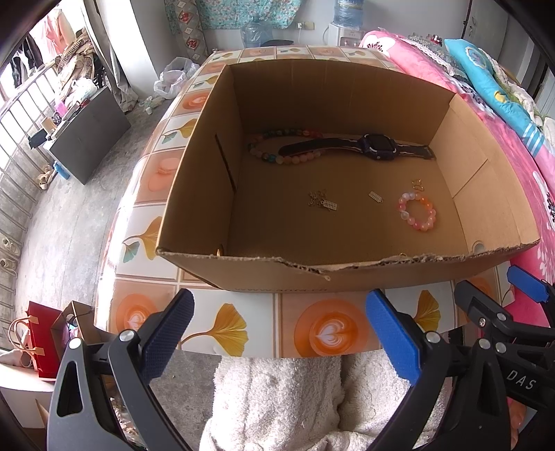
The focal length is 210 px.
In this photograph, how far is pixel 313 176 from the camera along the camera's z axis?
0.241 meters

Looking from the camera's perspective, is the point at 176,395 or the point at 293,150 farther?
the point at 176,395

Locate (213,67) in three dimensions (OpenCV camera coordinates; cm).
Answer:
(-16.8, -43.6, 41.5)

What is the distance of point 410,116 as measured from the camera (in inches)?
8.71

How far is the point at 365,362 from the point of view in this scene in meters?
0.197

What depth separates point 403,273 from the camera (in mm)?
114

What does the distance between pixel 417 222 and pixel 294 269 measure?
7.57 inches

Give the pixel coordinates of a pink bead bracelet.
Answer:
(417, 212)

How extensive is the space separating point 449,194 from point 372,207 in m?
0.136

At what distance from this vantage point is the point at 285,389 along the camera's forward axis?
0.162 metres

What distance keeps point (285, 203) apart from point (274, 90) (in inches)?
5.51

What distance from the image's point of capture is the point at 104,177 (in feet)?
3.100

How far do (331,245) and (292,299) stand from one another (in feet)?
0.216

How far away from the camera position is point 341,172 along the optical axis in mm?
242

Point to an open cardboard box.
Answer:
(278, 274)

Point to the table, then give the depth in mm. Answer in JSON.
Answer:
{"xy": [222, 326], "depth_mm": 180}

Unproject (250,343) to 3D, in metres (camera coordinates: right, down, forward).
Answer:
(-0.025, 0.099, 0.173)

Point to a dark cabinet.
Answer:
[90,135]

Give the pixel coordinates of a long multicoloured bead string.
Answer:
[274,158]

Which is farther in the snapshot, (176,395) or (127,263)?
(176,395)

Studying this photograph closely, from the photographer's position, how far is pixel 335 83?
20.1 cm

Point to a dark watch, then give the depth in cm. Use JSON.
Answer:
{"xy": [378, 146], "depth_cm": 24.1}

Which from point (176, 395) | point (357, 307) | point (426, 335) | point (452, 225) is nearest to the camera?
point (426, 335)
